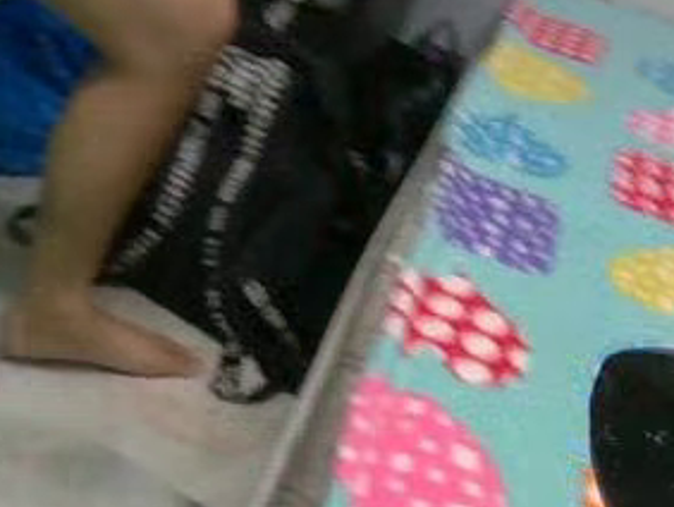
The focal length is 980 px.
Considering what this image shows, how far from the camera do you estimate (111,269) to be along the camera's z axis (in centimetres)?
123.5

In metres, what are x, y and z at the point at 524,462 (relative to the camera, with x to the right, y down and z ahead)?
(0.110, 0.124, 0.579)

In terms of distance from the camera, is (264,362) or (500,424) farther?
(264,362)

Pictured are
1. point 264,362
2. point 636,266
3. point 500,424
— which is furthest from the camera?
point 264,362

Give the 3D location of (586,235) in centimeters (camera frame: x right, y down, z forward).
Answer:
(21.0, -1.4, 85.2)

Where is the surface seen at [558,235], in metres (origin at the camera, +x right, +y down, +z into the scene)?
(0.183, -0.014, 0.837)

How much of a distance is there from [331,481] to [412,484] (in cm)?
5.9

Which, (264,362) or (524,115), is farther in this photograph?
(264,362)

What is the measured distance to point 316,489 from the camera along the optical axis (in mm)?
505

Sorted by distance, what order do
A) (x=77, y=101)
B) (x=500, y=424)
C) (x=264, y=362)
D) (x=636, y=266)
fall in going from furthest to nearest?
(x=264, y=362) > (x=77, y=101) > (x=636, y=266) > (x=500, y=424)

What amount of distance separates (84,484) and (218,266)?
331 mm

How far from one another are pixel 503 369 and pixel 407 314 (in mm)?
72

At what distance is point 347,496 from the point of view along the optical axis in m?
0.491

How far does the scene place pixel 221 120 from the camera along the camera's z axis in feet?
3.937

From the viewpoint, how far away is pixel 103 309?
1.119 metres

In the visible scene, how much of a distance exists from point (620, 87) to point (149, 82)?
55.5 cm

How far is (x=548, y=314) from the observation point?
728 millimetres

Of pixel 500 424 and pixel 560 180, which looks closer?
pixel 500 424

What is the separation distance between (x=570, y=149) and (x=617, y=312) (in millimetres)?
272

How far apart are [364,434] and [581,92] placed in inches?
27.60

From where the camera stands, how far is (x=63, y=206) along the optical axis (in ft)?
3.316

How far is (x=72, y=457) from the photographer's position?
3.319 ft

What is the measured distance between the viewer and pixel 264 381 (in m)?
1.185
